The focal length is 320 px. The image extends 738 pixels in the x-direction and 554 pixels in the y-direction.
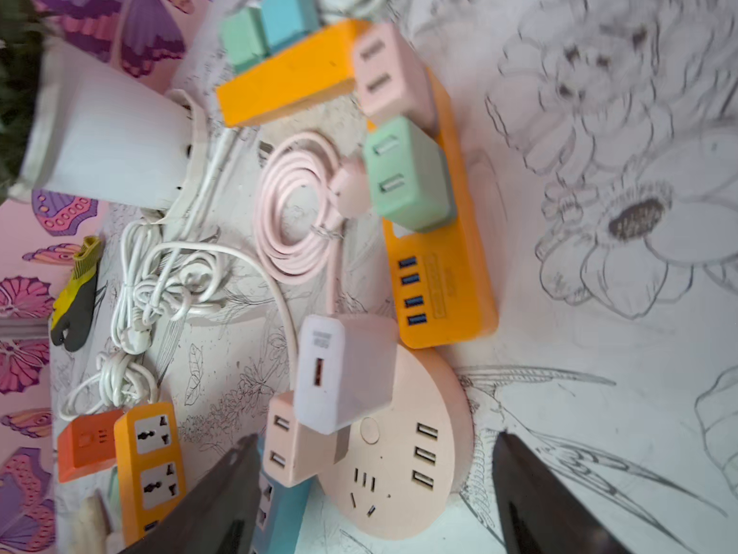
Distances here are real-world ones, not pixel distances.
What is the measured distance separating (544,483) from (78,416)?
0.582 metres

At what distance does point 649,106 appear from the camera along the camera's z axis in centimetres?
15.2

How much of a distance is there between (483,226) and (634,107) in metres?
0.089

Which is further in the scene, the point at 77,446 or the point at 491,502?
the point at 77,446

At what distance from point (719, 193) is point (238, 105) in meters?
0.316

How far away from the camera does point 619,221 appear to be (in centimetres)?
15.5

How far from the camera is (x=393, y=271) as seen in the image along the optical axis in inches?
7.71

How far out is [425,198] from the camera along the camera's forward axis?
14.2cm

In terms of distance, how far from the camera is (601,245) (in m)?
0.159

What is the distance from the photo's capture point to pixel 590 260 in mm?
162

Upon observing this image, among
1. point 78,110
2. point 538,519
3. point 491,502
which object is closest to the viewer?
point 538,519

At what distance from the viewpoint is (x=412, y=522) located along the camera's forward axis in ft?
0.590

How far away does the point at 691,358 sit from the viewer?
13.7cm

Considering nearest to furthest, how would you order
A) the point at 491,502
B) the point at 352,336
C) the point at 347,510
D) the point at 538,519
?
the point at 538,519
the point at 352,336
the point at 491,502
the point at 347,510

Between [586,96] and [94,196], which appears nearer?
[586,96]

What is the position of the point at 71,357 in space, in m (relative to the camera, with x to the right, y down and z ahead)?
(-0.578, 0.146, 0.642)

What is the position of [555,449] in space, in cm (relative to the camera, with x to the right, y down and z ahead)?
(9.6, 8.3, 16.5)

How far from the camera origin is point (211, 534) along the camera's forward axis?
0.074 meters

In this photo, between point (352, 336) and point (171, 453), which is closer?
point (352, 336)

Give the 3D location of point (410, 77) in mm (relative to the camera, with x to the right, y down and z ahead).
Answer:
(20, -89, 153)

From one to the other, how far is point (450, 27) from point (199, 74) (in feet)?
1.194

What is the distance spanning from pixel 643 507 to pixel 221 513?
17.7cm

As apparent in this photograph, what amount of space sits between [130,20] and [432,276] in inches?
21.44
